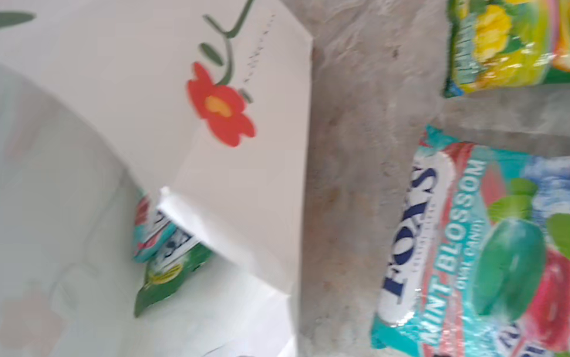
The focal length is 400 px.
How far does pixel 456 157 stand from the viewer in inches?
8.61

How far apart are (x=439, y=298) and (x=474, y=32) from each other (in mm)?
148

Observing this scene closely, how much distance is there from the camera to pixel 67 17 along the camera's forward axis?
0.133 m

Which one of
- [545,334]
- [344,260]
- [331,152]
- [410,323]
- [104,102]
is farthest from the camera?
[331,152]

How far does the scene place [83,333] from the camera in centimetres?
28.8

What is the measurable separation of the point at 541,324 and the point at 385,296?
0.081m

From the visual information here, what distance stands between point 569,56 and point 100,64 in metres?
0.220

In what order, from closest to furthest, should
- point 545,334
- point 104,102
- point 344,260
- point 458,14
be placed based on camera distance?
point 104,102, point 545,334, point 458,14, point 344,260

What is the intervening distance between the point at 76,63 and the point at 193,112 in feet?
0.148

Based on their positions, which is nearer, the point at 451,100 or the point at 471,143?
the point at 471,143

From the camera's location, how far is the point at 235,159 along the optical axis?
0.167 metres

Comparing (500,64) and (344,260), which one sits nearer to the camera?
(500,64)

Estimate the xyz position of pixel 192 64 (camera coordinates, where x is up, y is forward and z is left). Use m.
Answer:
(0.046, 0.177, 0.039)

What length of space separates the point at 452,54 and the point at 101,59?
19.7 cm

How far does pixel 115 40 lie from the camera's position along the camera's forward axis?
0.145 m

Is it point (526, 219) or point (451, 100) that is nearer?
point (526, 219)

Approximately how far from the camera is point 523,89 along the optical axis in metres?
0.227

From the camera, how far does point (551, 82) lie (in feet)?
0.671

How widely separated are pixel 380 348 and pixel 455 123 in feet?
0.467

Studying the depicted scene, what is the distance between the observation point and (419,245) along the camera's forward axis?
217 millimetres

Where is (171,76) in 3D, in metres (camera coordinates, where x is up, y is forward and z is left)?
(0.038, 0.162, 0.043)

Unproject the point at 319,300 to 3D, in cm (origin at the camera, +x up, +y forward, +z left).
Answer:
(-8.3, 29.3, -2.7)

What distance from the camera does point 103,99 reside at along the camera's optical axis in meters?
0.127
